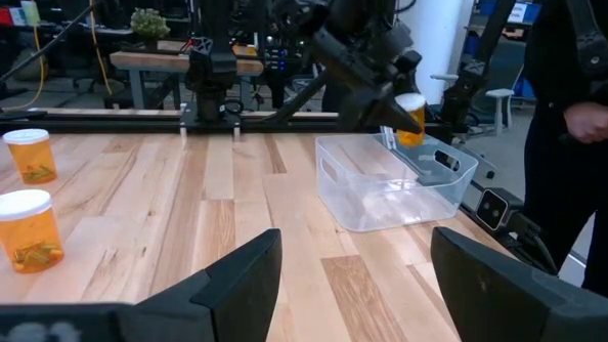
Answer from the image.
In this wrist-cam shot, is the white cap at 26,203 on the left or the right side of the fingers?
Left.

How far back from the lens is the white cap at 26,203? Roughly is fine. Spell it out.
Twenty-nine centimetres.

